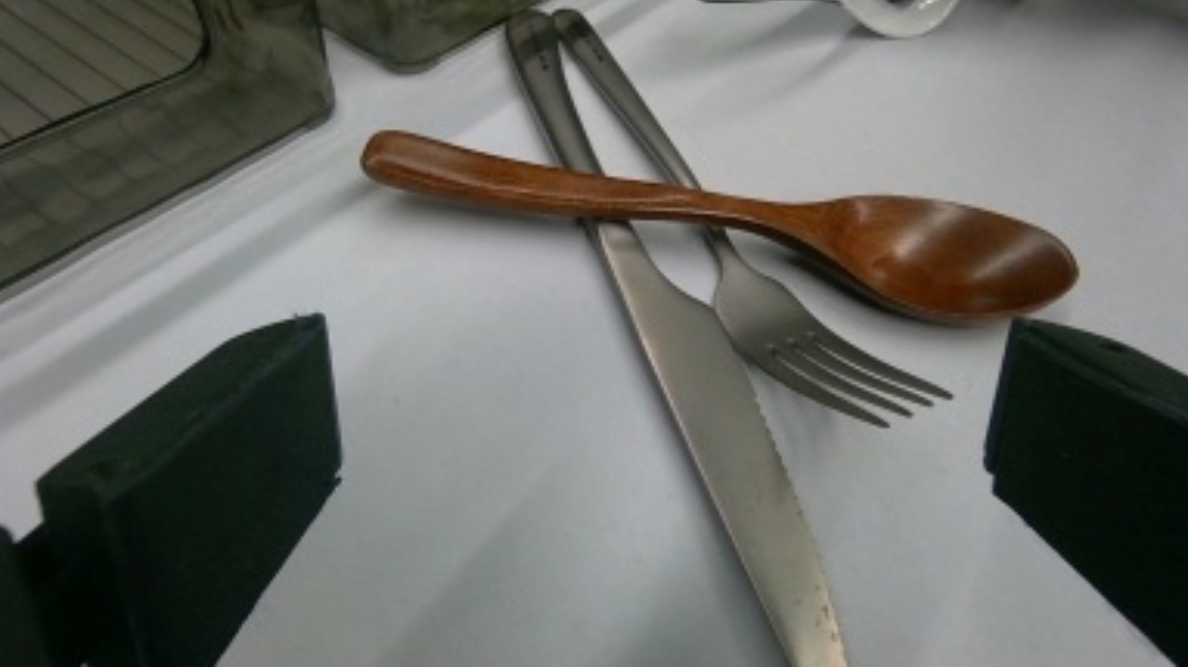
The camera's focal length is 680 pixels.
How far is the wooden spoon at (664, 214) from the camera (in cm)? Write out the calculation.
Actual size ≈ 18.1 cm
Opposite edges: (365, 165), (1072, 282)
Apparent size = √((1072 - 365)² + (282 - 165)²) = 717 px
Distance = focal length × actual size / apparent size = 680 × 18.1 / 717 = 17.2 cm
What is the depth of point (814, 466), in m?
0.146
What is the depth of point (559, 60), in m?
0.229
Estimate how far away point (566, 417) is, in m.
0.149
